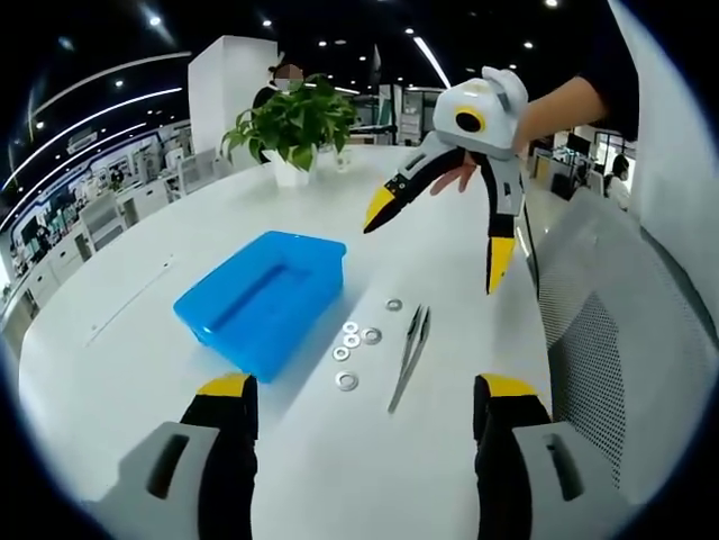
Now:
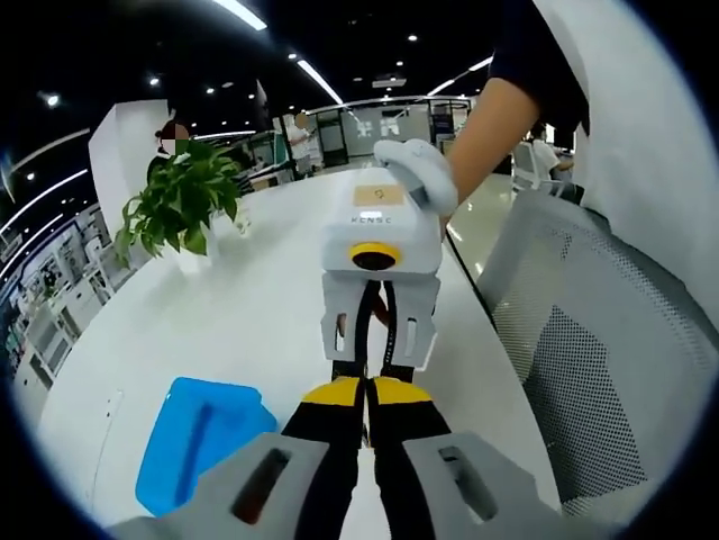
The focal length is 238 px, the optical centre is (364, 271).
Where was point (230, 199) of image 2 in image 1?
[341, 134]
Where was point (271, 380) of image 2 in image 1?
[347, 260]
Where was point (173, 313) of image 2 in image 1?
[263, 207]
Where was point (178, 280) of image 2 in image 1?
[270, 190]
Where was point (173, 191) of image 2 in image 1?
[295, 111]
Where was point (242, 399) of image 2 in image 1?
[323, 254]
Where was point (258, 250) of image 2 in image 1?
[354, 183]
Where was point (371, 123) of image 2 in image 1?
hidden
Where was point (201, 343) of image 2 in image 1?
[288, 229]
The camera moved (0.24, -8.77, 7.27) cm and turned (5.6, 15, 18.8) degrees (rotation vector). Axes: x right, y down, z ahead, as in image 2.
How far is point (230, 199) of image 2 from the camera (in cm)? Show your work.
Match in image 1: (341, 134)
Lens distortion: too large to triangulate
Estimated depth ≈ 50.8 cm
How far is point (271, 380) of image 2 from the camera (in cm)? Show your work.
Match in image 1: (347, 260)
Lens distortion: too large to triangulate
Estimated depth ≈ 24.0 cm
